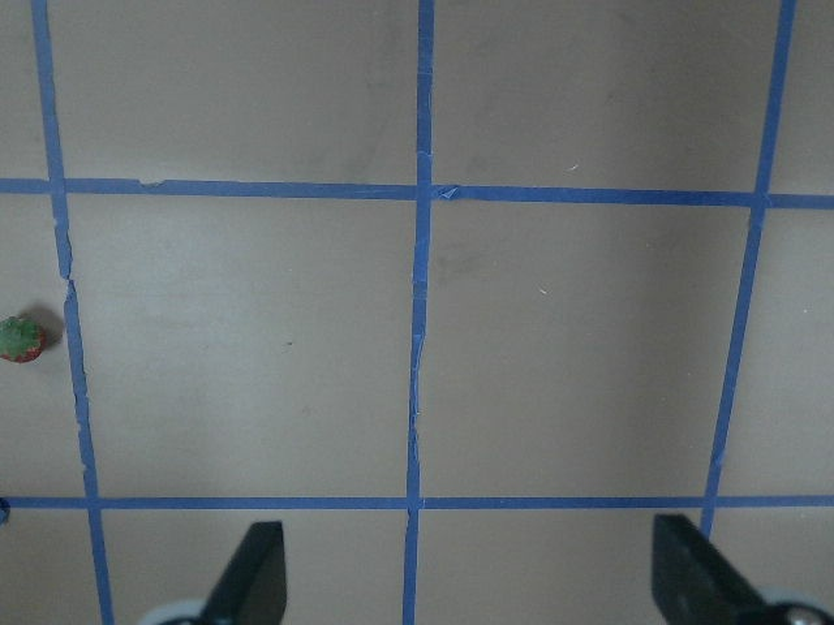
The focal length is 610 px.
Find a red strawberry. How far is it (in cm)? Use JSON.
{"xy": [21, 335], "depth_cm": 39.9}
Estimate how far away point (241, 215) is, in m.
0.408
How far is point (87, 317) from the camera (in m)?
0.420
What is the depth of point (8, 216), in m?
0.401
